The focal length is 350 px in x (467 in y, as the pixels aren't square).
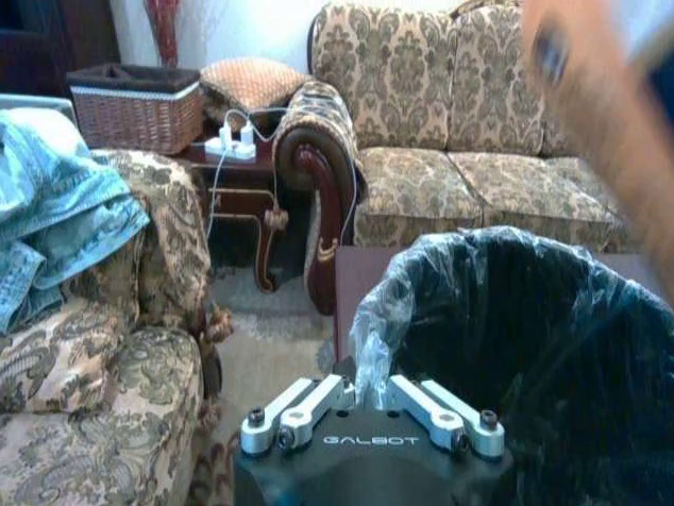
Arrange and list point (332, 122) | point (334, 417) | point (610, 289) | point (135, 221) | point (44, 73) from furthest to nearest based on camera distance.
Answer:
1. point (44, 73)
2. point (332, 122)
3. point (135, 221)
4. point (610, 289)
5. point (334, 417)

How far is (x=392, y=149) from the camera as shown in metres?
1.807

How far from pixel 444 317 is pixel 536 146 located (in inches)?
78.10

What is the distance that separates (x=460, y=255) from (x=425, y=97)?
5.638 feet

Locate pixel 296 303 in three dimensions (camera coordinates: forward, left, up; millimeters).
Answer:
(1624, 191, -177)

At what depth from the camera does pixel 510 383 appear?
26.3cm

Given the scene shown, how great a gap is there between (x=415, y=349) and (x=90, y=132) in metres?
1.595

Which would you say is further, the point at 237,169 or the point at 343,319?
the point at 237,169

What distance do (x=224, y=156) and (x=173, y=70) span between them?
0.455m

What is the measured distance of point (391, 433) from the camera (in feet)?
0.417

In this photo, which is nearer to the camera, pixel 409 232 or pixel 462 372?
pixel 462 372

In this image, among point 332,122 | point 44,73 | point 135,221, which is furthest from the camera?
point 44,73

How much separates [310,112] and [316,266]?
1.551 ft

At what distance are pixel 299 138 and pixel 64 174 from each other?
74.5 cm

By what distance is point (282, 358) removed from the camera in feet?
4.567

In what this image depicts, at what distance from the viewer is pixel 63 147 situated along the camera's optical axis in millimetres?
752

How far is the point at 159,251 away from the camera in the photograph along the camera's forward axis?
2.672 ft

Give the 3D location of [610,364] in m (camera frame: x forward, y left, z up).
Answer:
(0.229, -0.186, -0.057)

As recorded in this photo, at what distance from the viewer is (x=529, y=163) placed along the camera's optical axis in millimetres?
1764

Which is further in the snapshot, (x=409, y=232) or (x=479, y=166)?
(x=479, y=166)

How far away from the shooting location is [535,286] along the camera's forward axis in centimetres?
24.9

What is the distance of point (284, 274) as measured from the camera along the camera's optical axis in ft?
5.532

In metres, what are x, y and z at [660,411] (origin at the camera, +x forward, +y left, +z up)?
(0.209, -0.201, -0.074)
